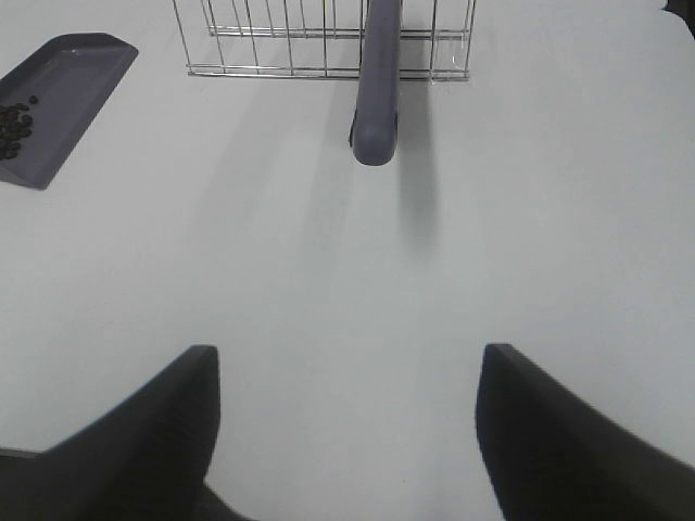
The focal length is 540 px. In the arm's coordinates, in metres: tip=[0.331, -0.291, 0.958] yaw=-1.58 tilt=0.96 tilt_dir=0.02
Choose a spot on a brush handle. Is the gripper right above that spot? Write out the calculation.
Brush handle: at (378, 88)
Spot straight below the gripper: below the image
Gap right in the image ~ 0.021 m
Gap up in the image ~ 0.235 m
Image right, in the arm's axes = (cos(yaw), sin(yaw)) = (cos(-1.58), sin(-1.58)) = (-0.009, -1.000)
Image up, in the arm's axes = (-sin(yaw), cos(yaw)) = (1.000, -0.009)
Move = gap right * image right + gap up * image up = 0.021 * (-0.009, -1.000) + 0.235 * (1.000, -0.009) = (0.235, -0.023) m
Target = tip + move = (0.331, -0.291) + (0.235, -0.023) = (0.566, -0.314) m
Distance to move = sqrt(0.235**2 + (-0.023)**2) = 0.236 m
Lined up (within 0.02 m)? 0.236 >= 0.02, so no
